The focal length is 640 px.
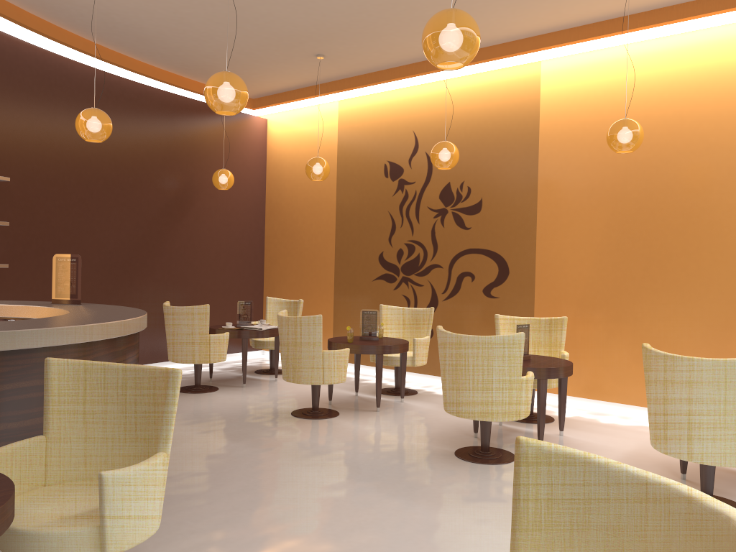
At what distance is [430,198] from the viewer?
8220 millimetres

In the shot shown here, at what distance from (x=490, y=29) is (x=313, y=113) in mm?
3531

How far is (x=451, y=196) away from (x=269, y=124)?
367 centimetres

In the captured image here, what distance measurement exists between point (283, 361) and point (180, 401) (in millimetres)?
1413

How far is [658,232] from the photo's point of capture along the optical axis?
6476mm

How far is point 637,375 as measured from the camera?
6.60m

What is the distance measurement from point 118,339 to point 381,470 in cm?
204

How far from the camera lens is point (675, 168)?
638 cm

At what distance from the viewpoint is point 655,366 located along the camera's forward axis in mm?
3967

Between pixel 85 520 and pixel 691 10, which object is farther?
pixel 691 10

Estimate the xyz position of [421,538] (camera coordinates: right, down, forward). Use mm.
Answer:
(291, 1425, 3459)

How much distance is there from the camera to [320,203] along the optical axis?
9.44m

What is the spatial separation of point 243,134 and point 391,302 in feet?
11.8

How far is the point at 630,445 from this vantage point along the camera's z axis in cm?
545

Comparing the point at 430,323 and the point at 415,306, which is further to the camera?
the point at 415,306

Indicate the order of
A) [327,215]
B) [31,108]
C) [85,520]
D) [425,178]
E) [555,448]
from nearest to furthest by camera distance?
[555,448] → [85,520] → [31,108] → [425,178] → [327,215]

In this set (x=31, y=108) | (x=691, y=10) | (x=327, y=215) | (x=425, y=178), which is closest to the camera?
(x=691, y=10)

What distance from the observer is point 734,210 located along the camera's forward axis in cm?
605

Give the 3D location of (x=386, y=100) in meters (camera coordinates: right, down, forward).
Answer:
(0.25, -2.38, 8.68)

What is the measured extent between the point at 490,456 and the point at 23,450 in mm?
3362

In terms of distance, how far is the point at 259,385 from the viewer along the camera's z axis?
305 inches

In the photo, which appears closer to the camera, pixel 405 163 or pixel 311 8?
pixel 311 8

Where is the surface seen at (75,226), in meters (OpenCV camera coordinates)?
(-3.45, -0.58, 7.52)
